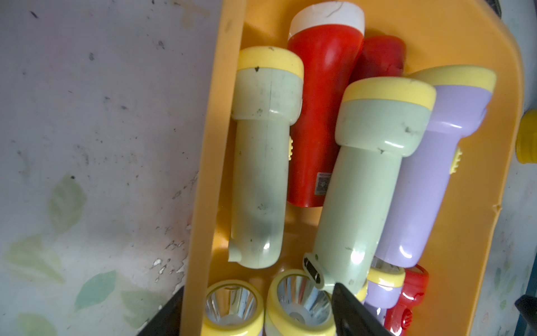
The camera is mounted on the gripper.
Q: How far apart are the fingertips and the pale green flashlight seen at (x=369, y=181)?
A: 76 millimetres.
